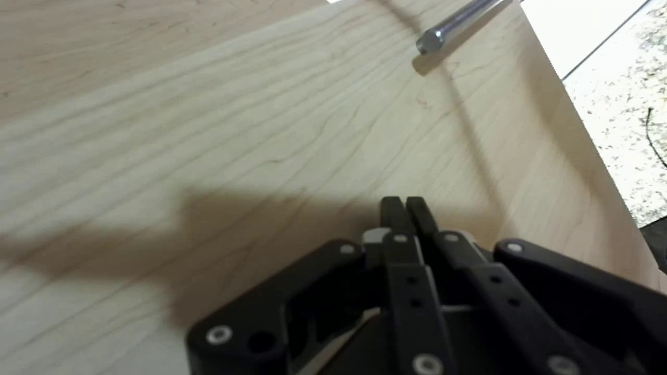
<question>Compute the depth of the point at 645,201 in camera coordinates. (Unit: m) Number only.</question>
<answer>0.95</answer>
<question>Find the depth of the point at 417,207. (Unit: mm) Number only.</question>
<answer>157</answer>
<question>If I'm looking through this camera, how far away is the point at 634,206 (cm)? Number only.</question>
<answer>97</answer>
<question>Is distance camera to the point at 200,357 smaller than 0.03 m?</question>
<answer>No.</answer>
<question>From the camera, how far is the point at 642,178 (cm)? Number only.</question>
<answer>93</answer>
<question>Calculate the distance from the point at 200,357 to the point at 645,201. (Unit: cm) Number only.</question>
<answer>118</answer>
